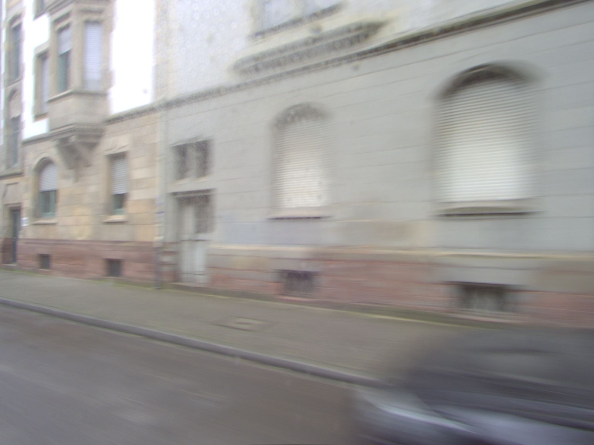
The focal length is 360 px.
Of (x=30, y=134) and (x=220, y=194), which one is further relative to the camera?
(x=30, y=134)

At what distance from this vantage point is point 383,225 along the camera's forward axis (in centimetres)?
650

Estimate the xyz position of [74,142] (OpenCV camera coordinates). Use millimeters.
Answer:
(-6781, -2338, 11018)

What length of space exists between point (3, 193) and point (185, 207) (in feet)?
33.3

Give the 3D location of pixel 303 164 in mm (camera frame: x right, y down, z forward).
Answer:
(135, -1164, 7663)

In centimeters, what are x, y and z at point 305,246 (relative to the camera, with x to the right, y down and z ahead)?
(17, 46, 731)

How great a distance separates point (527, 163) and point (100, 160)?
1102 centimetres

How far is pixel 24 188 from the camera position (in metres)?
13.6

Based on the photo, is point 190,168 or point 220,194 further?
point 190,168

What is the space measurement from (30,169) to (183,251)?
8.29 metres

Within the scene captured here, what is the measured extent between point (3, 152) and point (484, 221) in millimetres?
17456

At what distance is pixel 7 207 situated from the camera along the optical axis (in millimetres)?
14460

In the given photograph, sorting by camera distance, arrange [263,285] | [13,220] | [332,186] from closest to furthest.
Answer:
[332,186]
[263,285]
[13,220]

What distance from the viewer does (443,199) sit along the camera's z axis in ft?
20.4

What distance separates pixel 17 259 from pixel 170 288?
30.7 feet

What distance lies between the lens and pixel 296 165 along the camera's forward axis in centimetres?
771

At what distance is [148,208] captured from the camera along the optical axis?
9851 millimetres

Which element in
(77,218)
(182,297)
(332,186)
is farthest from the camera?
(77,218)

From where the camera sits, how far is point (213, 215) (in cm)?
865

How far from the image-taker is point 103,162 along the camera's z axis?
11.0 m

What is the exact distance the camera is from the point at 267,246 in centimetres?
778

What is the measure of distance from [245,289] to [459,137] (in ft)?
16.6
